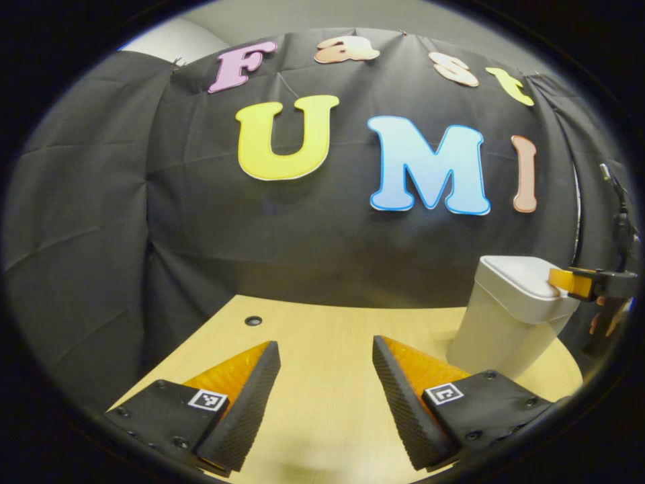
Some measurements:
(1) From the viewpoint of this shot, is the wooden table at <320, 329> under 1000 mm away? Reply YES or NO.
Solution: YES
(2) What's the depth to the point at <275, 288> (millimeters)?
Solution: 745 mm
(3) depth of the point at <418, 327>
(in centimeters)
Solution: 60.5 cm
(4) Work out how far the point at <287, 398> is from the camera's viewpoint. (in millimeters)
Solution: 345 mm
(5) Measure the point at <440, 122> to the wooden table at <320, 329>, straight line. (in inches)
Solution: 34.4 in
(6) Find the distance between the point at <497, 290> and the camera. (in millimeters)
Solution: 286 mm
